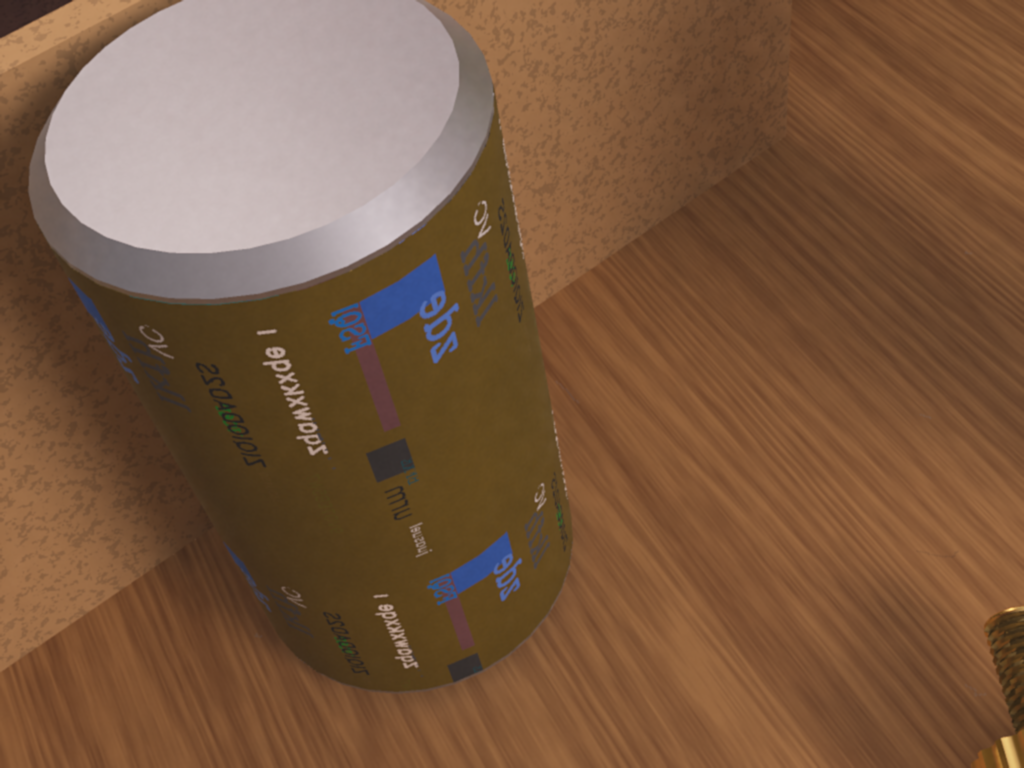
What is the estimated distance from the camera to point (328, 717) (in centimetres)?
25.2

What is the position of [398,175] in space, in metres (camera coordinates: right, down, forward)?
(-0.014, -0.026, 0.164)

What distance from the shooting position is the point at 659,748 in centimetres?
24.0

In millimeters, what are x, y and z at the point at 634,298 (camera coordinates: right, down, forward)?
(29, -20, 309)

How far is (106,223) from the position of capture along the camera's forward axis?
0.544 feet

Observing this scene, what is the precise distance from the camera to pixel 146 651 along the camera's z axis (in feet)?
0.875

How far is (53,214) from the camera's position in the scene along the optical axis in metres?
0.171

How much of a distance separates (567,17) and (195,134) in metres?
0.109

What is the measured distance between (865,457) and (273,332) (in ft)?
0.498

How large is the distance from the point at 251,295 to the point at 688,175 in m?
0.181

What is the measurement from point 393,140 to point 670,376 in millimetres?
138

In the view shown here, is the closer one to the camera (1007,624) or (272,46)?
(272,46)

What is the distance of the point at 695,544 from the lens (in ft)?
0.870

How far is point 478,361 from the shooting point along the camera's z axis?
0.625ft

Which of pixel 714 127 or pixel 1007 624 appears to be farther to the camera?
pixel 714 127

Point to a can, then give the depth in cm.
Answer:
(325, 318), 16.6 cm

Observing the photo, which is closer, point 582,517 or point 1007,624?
point 1007,624

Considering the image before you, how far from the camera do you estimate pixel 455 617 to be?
231 millimetres
